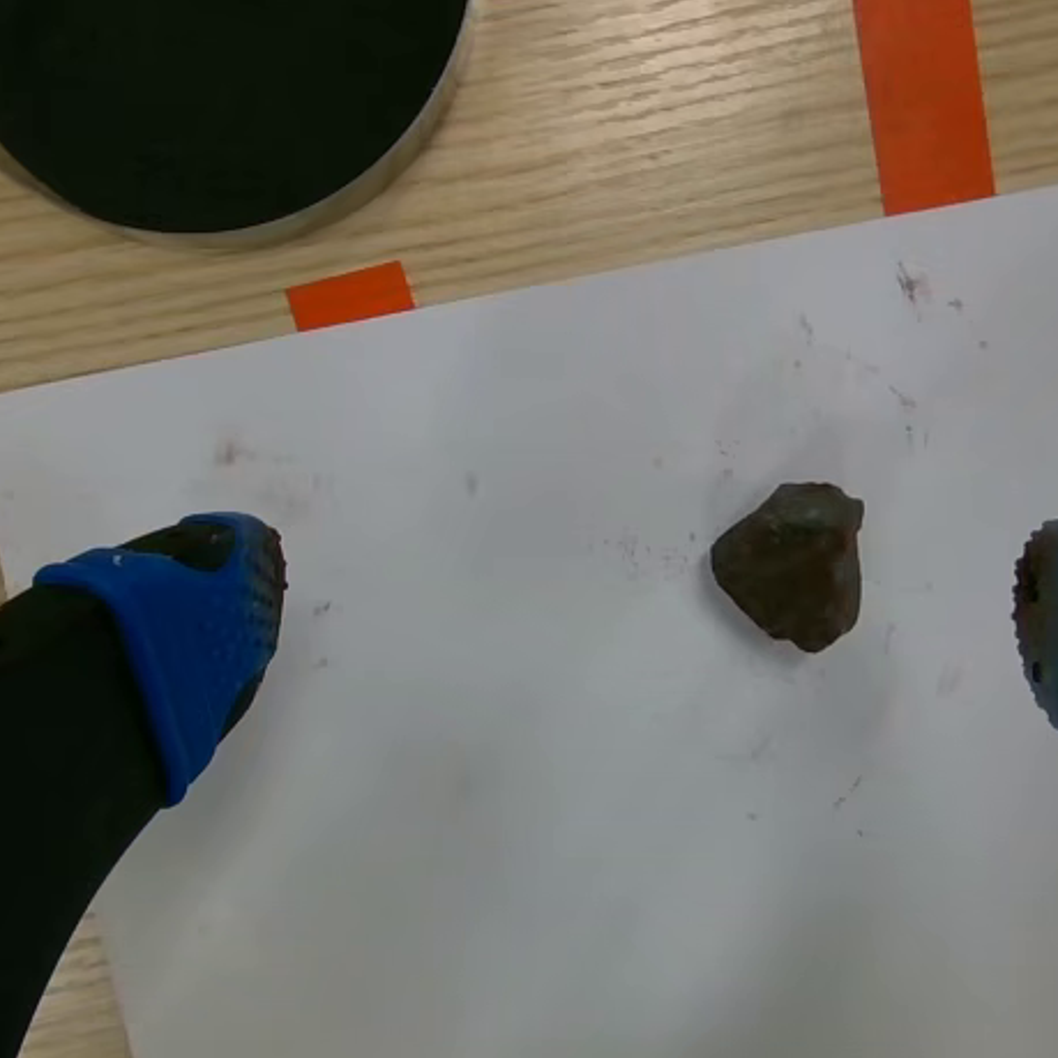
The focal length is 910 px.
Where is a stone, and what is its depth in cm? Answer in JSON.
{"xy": [784, 561], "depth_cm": 14.5}
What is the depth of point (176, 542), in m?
0.095
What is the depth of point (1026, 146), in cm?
15.6
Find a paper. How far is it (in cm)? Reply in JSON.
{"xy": [538, 833], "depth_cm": 16.4}
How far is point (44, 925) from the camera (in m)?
0.074
